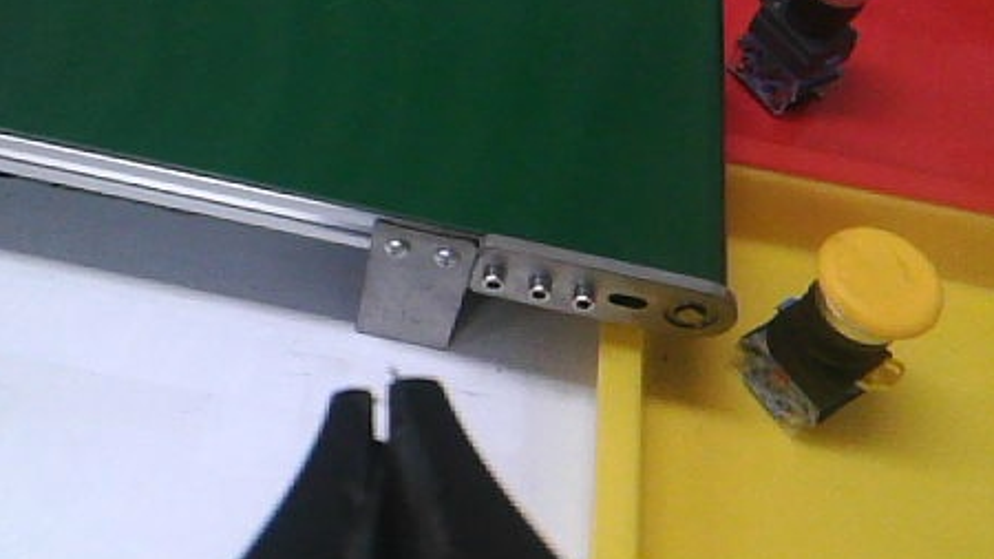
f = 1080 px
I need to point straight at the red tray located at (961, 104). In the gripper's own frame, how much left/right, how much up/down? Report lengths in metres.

0.250 m right / 0.069 m down

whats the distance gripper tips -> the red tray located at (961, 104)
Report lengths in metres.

0.446 m

